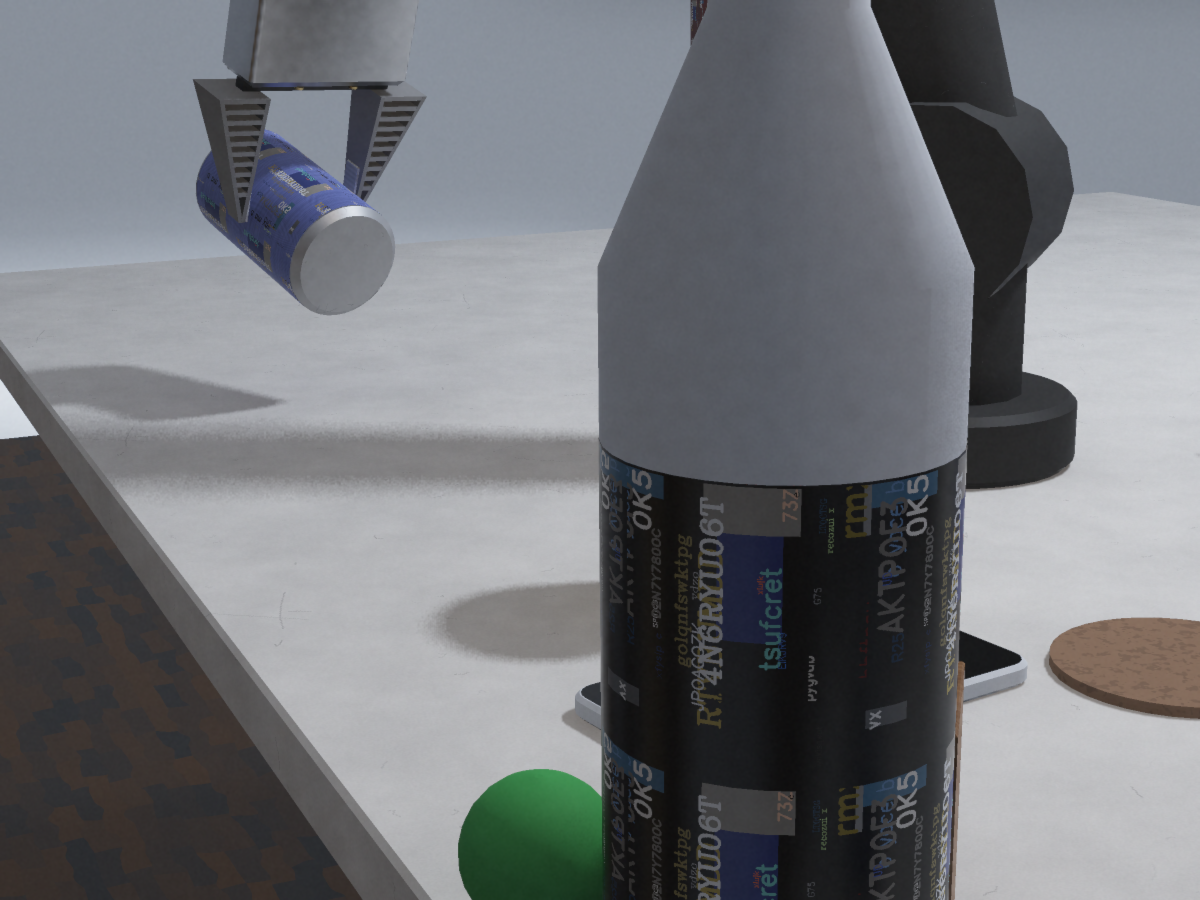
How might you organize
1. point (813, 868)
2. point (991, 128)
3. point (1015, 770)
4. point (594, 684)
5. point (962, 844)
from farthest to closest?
point (991, 128), point (594, 684), point (1015, 770), point (962, 844), point (813, 868)

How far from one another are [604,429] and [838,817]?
3.56 inches

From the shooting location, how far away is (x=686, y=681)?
373 mm

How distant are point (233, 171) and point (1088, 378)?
513 mm

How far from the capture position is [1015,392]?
926 mm

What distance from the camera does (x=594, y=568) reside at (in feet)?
2.578

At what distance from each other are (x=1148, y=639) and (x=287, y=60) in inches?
21.87

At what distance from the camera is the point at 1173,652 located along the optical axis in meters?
0.675

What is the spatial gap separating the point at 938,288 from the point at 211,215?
79.3 cm

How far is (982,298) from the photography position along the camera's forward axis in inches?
34.40

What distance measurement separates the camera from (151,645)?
3280mm

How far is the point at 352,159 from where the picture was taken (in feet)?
3.556

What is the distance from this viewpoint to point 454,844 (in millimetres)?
543

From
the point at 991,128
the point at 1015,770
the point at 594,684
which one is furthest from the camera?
the point at 991,128

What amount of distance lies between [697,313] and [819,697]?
0.079 meters

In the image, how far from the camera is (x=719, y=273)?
13.81 inches

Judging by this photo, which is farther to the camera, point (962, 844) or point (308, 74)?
point (308, 74)

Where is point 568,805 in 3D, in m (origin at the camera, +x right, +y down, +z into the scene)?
(-0.008, 0.090, 0.477)

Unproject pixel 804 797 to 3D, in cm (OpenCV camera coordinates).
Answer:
(4.0, 6.9, 37.2)

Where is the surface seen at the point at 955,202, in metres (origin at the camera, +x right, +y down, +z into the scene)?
(0.164, -0.114, 0.868)

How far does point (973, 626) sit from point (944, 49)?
30.0 centimetres

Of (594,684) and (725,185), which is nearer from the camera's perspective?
(725,185)

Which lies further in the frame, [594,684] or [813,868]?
[594,684]
